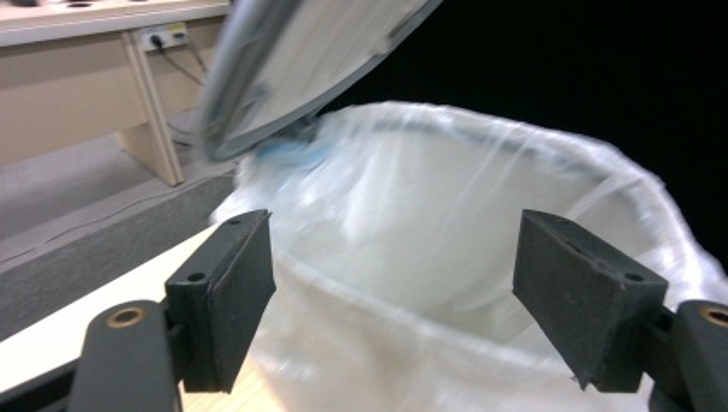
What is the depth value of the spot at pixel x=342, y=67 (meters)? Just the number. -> 0.229
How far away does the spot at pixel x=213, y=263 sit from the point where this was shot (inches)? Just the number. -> 2.9
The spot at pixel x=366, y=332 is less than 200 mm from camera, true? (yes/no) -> Yes.
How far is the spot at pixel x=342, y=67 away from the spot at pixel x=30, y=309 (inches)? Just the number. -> 57.5
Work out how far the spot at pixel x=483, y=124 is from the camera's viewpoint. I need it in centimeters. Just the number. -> 26.7
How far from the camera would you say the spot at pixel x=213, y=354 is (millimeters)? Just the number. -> 70
